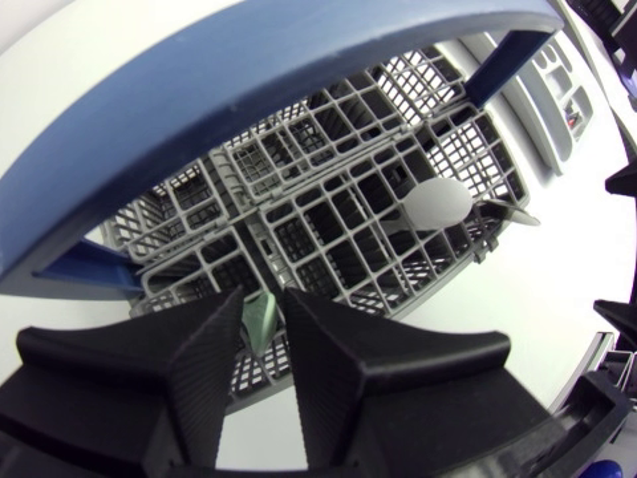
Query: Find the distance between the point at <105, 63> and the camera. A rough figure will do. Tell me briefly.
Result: It's roughly 23 cm from the lens.
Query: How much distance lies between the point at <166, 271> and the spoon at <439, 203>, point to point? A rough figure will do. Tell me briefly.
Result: Best guess: 12 cm.
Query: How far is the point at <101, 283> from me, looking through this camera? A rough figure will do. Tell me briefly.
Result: 7 cm from the camera.
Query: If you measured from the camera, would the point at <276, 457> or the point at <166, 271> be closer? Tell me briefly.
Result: That's the point at <166, 271>.
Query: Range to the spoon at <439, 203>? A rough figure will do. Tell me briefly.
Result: Close to 12 cm.
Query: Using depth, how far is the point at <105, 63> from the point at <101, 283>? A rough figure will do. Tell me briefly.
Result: I'd say 31 cm.
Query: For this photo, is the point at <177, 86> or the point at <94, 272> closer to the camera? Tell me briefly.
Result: Closer: the point at <177, 86>
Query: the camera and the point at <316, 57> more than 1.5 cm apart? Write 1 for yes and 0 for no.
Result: 1
